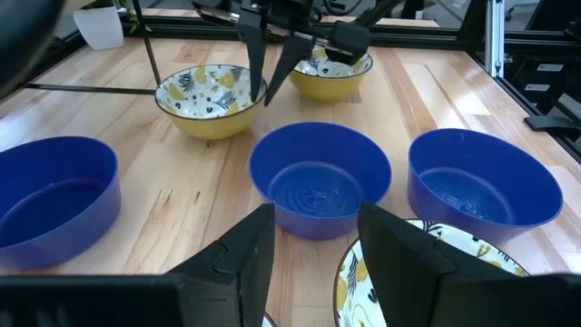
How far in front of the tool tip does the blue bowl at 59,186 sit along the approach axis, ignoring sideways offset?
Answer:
Around 15.6 centimeters.
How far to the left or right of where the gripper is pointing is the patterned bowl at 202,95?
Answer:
12.2 centimeters left.
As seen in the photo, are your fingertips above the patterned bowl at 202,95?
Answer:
No.
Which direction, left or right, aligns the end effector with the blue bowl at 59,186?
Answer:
Left.
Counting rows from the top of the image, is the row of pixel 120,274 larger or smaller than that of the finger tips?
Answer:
Larger.
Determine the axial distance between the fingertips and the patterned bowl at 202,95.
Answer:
Around 27.3 centimeters.
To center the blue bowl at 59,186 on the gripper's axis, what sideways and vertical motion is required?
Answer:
23.2 centimeters left, 5.7 centimeters down.
